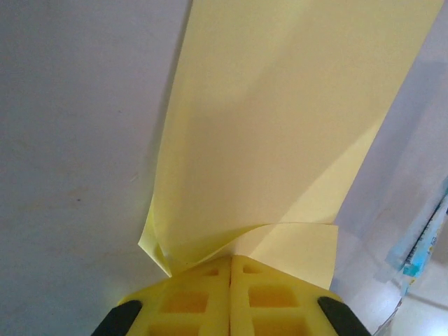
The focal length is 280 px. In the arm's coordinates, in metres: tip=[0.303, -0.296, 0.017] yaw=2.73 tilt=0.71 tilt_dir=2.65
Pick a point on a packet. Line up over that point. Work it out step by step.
Packet: pixel (423, 241)
Where the gripper would land: (228, 269)
Offset right in the image ≈ 0.324 m
Offset up in the image ≈ -0.185 m, after correcting for the viewing angle (in raw pixels, the point is above the landing spot)
Image right, in the arm's axes = (cos(yaw), sin(yaw)) = (cos(2.73), sin(2.73)) = (-0.916, 0.400)
Image up, in the arm's axes = (-sin(yaw), cos(yaw)) = (-0.400, -0.916)
Move = offset right × image right + offset up × image up = 0.324 × (-0.916, 0.400) + (-0.185) × (-0.400, -0.916) = (-0.223, 0.299) m
New position = tip + move = (0.303, -0.296) + (-0.223, 0.299) = (0.080, 0.003) m
Distance to move = √((-0.223)² + 0.299²) = 0.373 m
Lined up before the move (within 0.02 m)? 0.373 ≥ 0.02, so no
